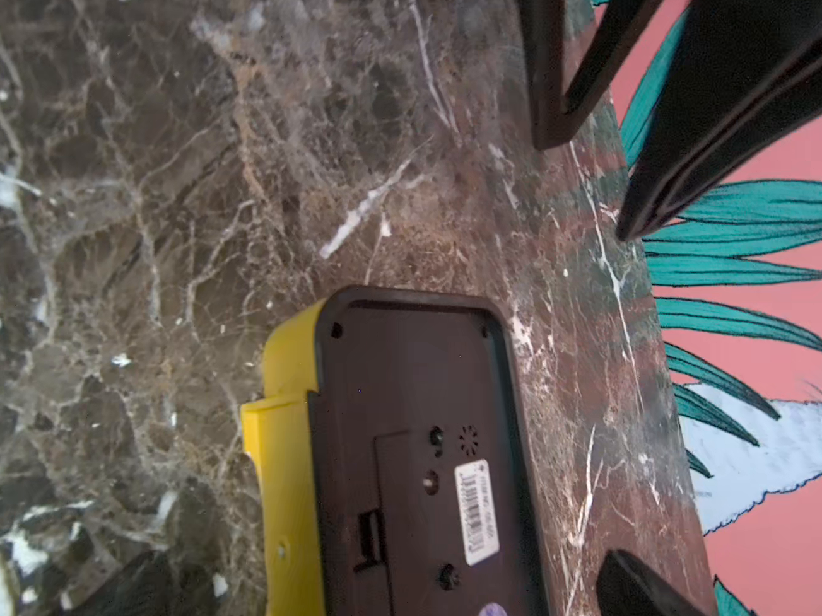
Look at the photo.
Input: For alignment with the alarm at x=412, y=462, what lateral step should the arm take? Answer in a sentence.
Output: Lining my fingers up with the alarm at x=412, y=462 takes a sideways move of 0.9 cm right.
Input: The alarm at x=412, y=462 is how far from the camera? Answer in a sentence.
Output: In camera coordinates, the alarm at x=412, y=462 has a depth of 14.2 cm.
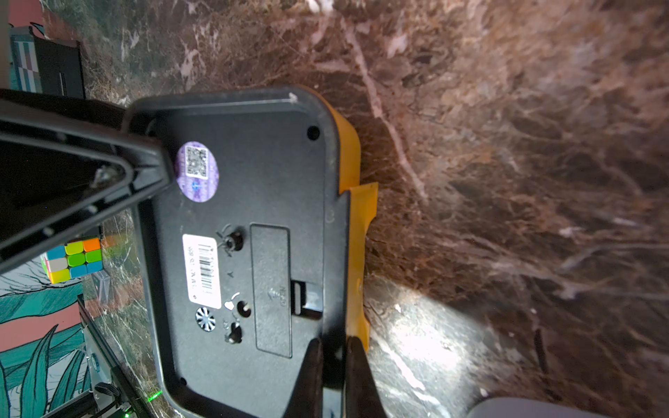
Input: For alignment with the white barcode label at x=201, y=270, what lateral step should the arm take? Answer in a sentence.
Output: Lining my fingers up with the white barcode label at x=201, y=270 takes a sideways move of 6.6 cm left.
Input: The white barcode label at x=201, y=270 is how far from the camera? Answer in a sentence.
Output: In camera coordinates, the white barcode label at x=201, y=270 has a depth of 11.7 cm.
